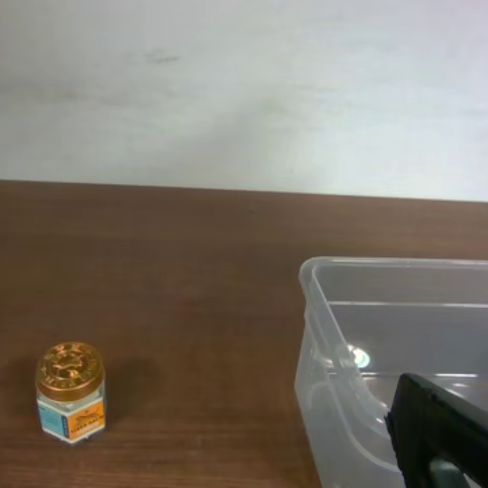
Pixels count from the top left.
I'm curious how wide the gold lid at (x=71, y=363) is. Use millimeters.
39 mm
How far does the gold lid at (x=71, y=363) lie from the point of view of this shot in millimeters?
262 mm
